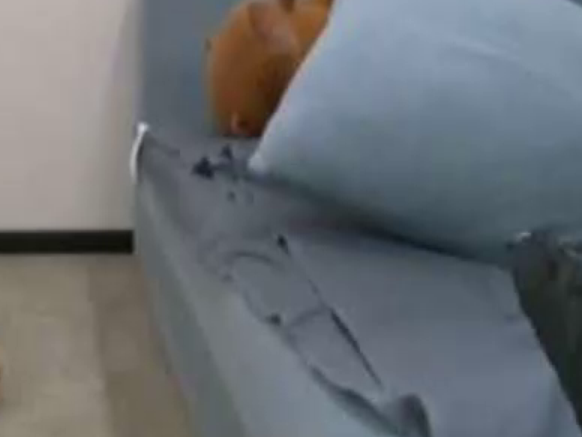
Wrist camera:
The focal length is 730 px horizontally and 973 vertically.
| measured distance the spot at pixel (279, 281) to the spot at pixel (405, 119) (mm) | 220 |
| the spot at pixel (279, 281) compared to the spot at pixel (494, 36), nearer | spot at pixel (279, 281) |
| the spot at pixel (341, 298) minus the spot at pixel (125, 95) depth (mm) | -1139 |
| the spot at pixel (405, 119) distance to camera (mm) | 850 |
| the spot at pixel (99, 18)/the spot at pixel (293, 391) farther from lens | spot at pixel (99, 18) |
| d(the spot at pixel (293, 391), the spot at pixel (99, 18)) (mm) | 1359 |
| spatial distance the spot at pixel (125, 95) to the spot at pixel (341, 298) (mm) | 1265 |
